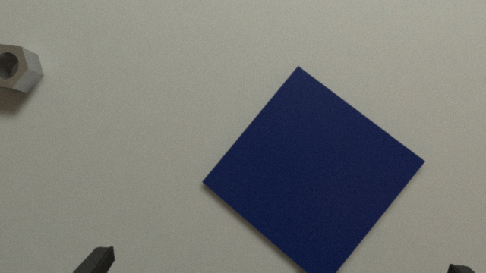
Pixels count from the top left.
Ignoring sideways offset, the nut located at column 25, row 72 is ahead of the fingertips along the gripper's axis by 5.5 centimeters.
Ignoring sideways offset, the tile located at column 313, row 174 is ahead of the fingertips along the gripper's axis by 3.8 centimeters.
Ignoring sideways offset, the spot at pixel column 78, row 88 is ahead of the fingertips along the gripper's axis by 6.2 centimeters.
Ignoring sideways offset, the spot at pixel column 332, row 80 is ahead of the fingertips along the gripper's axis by 5.7 centimeters.
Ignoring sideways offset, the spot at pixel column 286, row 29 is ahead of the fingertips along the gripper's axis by 6.8 centimeters.
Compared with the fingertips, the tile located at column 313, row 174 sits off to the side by 1.6 centimeters to the right.
